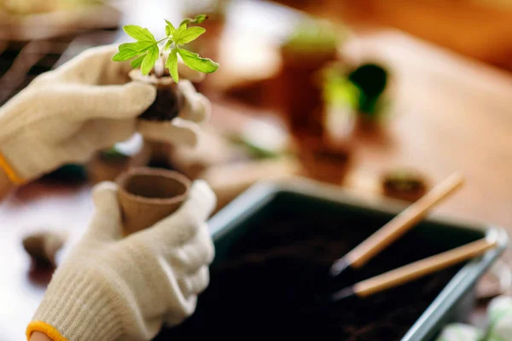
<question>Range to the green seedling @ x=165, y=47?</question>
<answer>67 cm</answer>
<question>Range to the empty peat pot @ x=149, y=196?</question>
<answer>79 cm</answer>
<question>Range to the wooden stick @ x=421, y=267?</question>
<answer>86 cm</answer>
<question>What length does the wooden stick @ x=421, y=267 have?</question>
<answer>14 cm</answer>
